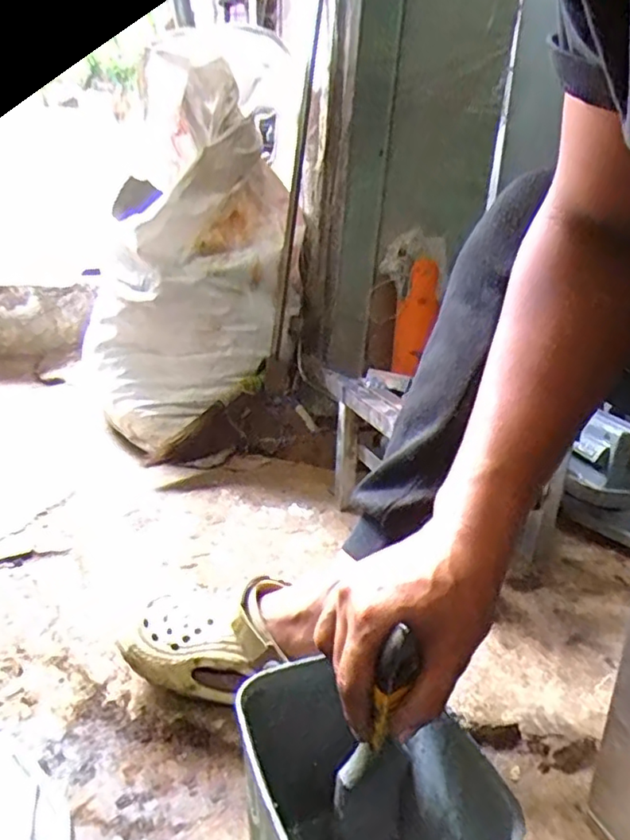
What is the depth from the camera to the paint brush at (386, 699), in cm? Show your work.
Edges: (408, 627), (340, 820)
Actual size parallel to the image plane: about 11.6 cm
Size in the image = sqrt((408 - 340)^2 + (820 - 627)^2) = 205 px
Focal length: about 610 px
Depth = focal length * actual size / size in the image = 610 * 11.6 / 205 = 34.5 cm
